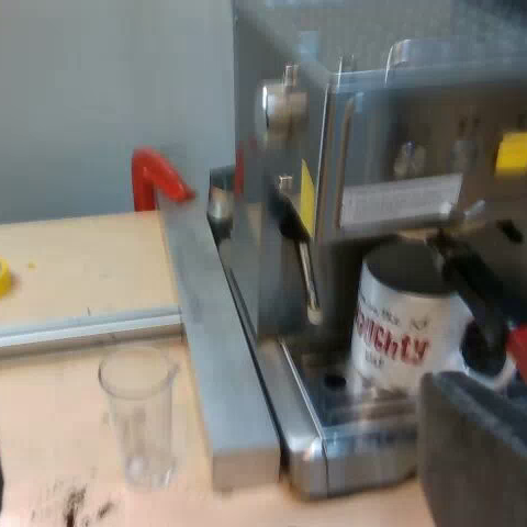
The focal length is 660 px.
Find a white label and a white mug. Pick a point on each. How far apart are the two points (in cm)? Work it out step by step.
White label: pixel (424, 197), depth ≈ 38.5 cm
White mug: pixel (412, 318), depth ≈ 48.0 cm
Difference across the image ≈ 7.9 cm
Depth difference = 48.0 - 38.5 = 9.5 cm
Straight-line distance = √(difference across the image² + depth difference²) = √(7.9² + 9.5²) = 12.4 cm
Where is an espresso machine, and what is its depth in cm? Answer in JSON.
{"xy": [388, 112], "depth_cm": 35.0}
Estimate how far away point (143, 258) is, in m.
0.788
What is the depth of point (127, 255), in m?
0.794
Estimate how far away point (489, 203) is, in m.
0.397
